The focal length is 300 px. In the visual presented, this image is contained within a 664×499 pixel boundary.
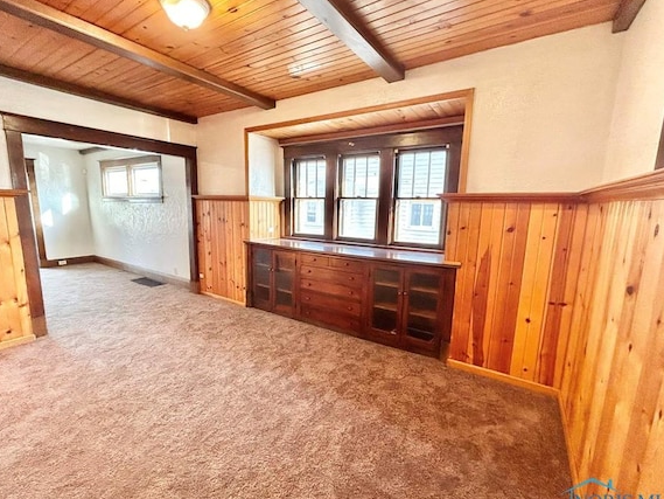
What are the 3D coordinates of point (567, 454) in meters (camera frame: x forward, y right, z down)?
(1.72, 1.31, 1.14)

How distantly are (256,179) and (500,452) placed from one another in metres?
3.62

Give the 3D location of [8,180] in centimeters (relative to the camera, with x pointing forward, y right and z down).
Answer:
(266, -301, -64)

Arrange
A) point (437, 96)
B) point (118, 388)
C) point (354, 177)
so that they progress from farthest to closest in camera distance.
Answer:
point (354, 177), point (437, 96), point (118, 388)

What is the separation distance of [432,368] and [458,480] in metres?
1.11

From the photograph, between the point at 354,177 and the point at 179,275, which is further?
the point at 179,275

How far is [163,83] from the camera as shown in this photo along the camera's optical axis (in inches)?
119

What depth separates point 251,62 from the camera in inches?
103

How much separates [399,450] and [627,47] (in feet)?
9.18

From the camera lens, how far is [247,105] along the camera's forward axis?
3.74 m

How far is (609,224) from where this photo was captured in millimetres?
1603

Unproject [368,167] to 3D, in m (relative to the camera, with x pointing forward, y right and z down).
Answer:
(3.72, 0.43, -1.00)

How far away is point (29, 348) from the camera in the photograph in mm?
2667

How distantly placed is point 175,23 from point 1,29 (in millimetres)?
1372

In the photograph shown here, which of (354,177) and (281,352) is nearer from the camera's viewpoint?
(281,352)

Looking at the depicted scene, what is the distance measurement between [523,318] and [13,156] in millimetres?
4672

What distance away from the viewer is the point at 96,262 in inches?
253

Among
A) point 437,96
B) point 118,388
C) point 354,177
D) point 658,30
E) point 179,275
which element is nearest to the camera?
point 658,30

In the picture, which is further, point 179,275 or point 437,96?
point 179,275

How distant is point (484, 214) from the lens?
8.03 feet

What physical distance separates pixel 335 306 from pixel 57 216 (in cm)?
647

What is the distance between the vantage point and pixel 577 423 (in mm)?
1638

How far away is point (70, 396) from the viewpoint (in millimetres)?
2015
